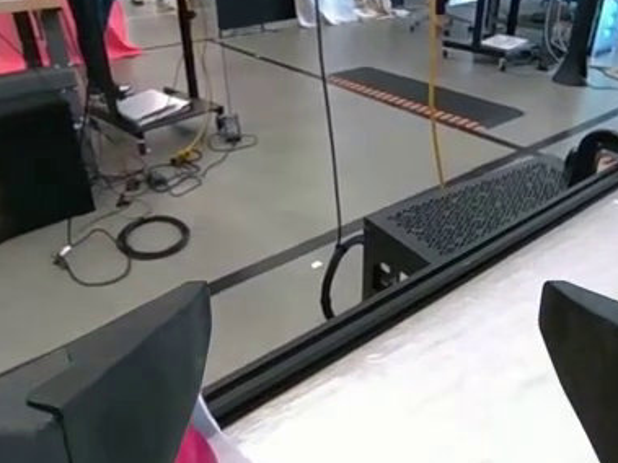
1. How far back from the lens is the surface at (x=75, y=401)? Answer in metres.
It's about 0.06m away.
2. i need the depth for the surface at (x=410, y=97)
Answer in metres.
Depth: 3.45m.
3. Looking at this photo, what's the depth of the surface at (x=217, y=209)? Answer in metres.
Approximately 2.32m.
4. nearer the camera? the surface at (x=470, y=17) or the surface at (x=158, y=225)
The surface at (x=158, y=225), it seems.
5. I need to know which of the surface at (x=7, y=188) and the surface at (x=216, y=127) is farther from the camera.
The surface at (x=216, y=127), I'd say.
